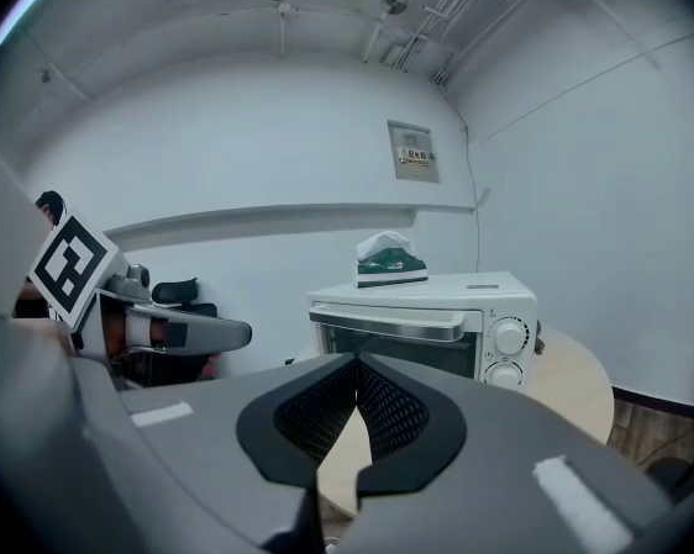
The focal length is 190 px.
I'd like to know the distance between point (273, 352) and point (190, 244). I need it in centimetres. 92.6
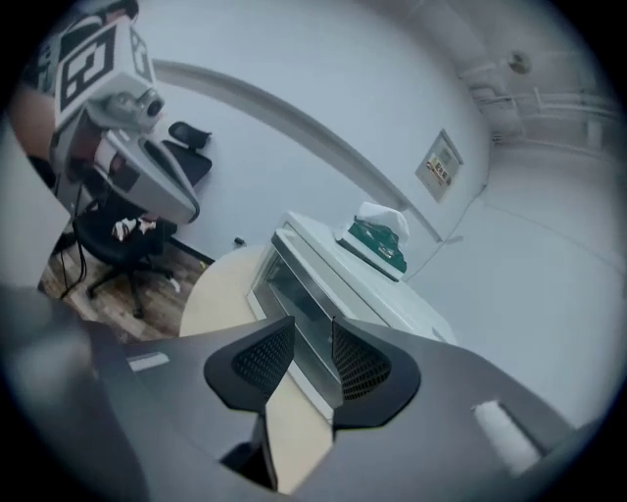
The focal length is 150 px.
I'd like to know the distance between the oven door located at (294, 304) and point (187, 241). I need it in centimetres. 134.4
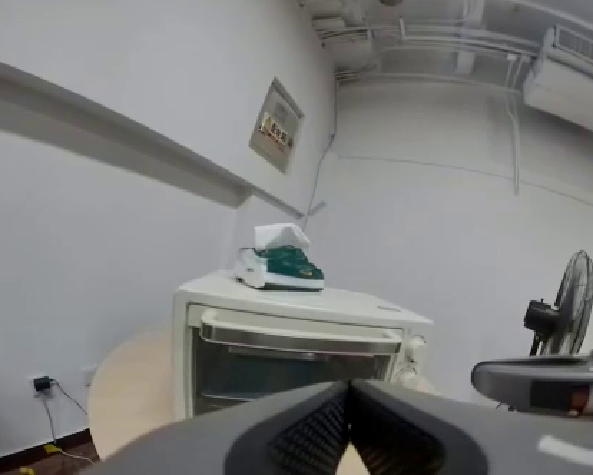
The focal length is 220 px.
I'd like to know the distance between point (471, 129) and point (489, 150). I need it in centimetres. 25.8
